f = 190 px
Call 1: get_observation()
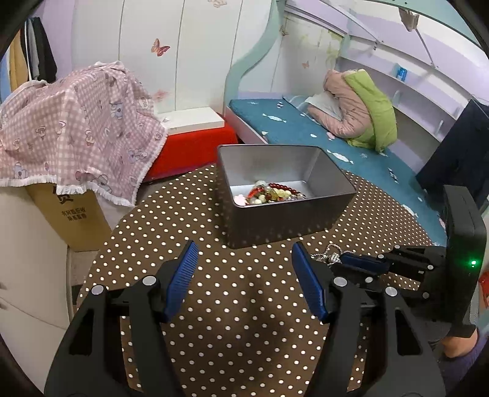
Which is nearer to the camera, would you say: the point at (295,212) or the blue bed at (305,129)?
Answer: The point at (295,212) sits closer.
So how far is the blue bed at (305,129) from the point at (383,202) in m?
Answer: They're about 0.981m apart.
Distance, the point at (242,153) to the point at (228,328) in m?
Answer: roughly 0.187m
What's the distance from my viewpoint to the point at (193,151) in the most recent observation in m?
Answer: It's 1.135m away.
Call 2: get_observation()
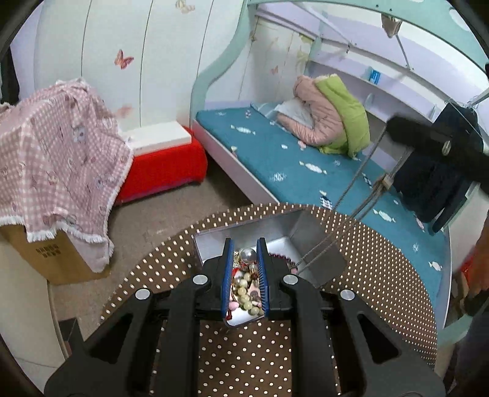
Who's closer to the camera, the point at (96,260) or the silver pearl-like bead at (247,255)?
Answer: It looks like the silver pearl-like bead at (247,255) is nearer.
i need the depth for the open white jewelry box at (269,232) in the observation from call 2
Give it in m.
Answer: It's about 0.230m away.
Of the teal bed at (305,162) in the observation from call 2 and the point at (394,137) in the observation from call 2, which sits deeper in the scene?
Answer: The teal bed at (305,162) in the observation from call 2 is further.
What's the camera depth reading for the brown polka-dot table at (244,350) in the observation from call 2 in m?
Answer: Maybe 0.148m.
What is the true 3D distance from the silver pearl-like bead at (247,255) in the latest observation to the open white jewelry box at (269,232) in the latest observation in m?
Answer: About 0.040m, straight-line.
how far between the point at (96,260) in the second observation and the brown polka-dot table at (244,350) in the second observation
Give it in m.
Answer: I get 0.748m.
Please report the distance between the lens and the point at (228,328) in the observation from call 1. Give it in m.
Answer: Depth: 0.134m.
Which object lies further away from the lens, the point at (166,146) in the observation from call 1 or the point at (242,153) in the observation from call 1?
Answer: The more distant is the point at (166,146) in the observation from call 1.
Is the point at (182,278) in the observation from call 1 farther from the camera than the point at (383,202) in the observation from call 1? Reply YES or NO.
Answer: NO.
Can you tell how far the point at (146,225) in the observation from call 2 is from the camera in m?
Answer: It's 1.007m away.
